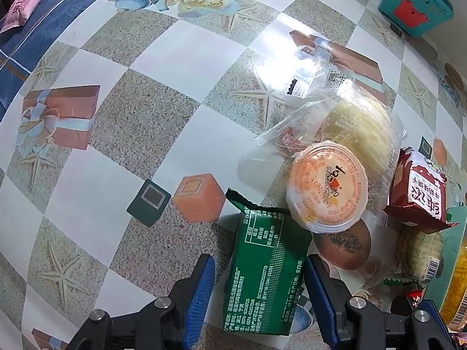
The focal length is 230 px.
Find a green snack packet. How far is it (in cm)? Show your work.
Pixel: (268, 273)
Endpoints: (229, 261), (302, 263)
Apparent size = sqrt((302 - 229)^2 + (263 - 261)^2) = 73 px
True size ≈ 3.9 cm
Depth = focal length * true size / apparent size = 230 * 3.9 / 73 = 12.3 cm
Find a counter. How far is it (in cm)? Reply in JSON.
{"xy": [84, 169], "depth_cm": 11.7}
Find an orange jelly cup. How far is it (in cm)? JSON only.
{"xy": [327, 192], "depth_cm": 11.2}
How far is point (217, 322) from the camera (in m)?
0.132
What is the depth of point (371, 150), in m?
0.118
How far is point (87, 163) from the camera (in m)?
0.118
